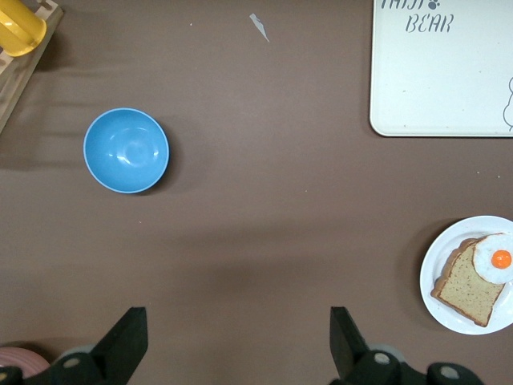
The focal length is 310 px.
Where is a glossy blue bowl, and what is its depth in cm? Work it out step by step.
Position in the image: (125, 143)
Endpoints: (95, 119), (156, 181)
Apparent span = √((156 - 95)² + (181 - 119)²) = 87 px
Physical span ≈ 13.3 cm
Distance = focal length · physical span / apparent span = 310 · 13.3 / 87 = 47.4 cm
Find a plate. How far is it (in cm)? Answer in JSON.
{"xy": [476, 226], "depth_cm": 55.1}
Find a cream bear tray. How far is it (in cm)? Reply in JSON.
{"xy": [442, 80], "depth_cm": 54.4}
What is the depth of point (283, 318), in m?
0.578
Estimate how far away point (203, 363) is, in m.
0.583
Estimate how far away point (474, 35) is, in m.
0.537
